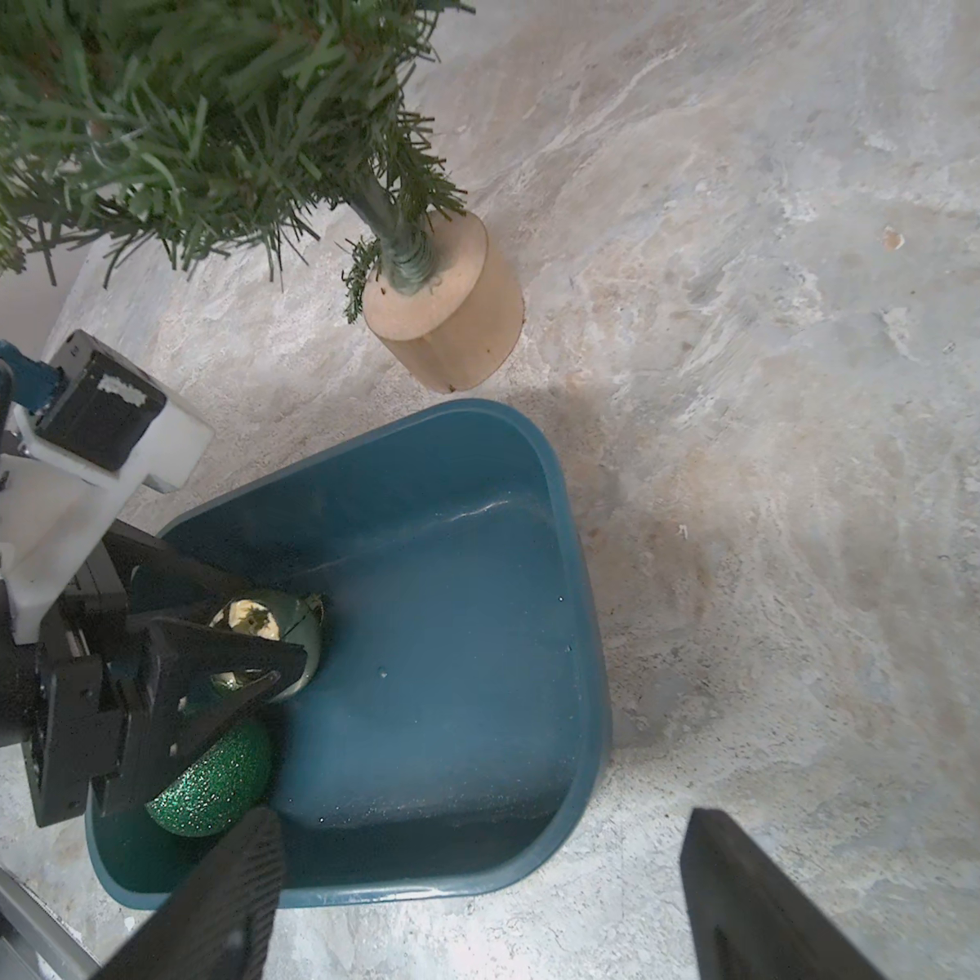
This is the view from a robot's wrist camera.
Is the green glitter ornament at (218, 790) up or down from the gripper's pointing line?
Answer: The gripper should go down.
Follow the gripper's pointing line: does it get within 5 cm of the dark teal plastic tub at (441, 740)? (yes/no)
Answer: no
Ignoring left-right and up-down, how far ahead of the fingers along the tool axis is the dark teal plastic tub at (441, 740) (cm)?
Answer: 12.2 cm in the pointing direction.
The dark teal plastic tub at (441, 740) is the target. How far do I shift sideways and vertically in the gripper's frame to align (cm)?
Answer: Move the gripper 1.9 cm to the left and 11.1 cm down.
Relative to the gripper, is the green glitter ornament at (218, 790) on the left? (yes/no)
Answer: yes
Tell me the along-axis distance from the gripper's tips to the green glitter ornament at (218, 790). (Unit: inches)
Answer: That'd be 4.4 in.
